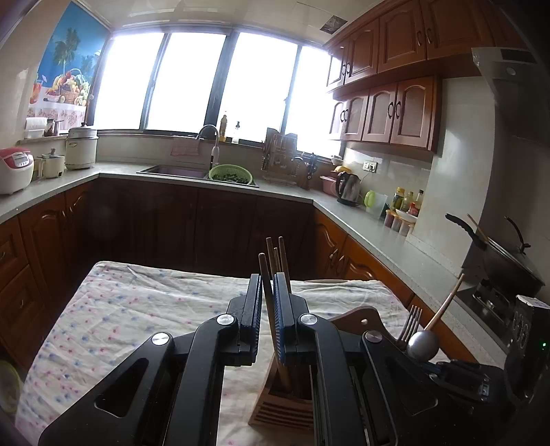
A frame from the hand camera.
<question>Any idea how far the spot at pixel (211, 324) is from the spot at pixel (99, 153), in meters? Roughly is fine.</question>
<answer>2.19m</answer>
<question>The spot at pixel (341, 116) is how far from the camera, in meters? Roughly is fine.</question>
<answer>1.51m</answer>
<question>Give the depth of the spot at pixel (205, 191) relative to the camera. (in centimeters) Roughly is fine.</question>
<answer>121cm</answer>
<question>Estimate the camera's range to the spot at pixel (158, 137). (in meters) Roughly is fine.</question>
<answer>1.53m</answer>
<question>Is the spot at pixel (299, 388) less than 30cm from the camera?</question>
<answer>yes</answer>
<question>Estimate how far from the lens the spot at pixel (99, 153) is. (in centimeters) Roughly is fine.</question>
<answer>146cm</answer>
